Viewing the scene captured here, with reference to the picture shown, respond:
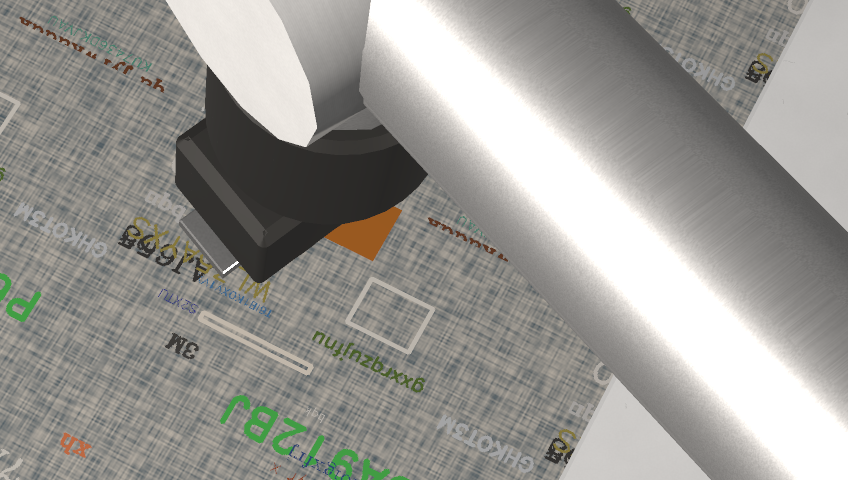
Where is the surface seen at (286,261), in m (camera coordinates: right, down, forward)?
(-0.042, 0.007, 0.803)

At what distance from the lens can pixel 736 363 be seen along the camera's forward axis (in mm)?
565

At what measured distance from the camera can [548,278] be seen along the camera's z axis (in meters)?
0.598

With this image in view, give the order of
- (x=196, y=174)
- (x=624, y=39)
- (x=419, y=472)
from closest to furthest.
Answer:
(x=624, y=39), (x=196, y=174), (x=419, y=472)

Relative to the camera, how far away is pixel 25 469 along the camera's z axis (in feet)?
5.821

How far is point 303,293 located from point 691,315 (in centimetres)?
127.6

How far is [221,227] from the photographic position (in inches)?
31.31

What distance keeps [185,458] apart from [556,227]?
1219 mm

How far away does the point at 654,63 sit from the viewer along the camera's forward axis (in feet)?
1.972

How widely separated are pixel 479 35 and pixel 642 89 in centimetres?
4.0

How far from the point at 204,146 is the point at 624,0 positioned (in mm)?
1206

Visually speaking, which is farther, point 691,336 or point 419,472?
point 419,472

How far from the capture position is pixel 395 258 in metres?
1.854

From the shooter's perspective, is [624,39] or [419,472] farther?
[419,472]

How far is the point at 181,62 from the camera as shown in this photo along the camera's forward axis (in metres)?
1.909

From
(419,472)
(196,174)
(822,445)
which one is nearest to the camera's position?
(822,445)

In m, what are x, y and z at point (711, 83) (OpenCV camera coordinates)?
(0.212, -0.115, 1.926)

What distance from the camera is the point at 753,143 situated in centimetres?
60.0

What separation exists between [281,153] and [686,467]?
0.468m

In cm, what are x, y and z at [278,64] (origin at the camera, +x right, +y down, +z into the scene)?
(-3.5, -4.2, 62.4)

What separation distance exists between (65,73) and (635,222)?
136.1cm

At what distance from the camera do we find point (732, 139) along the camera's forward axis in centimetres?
59.2
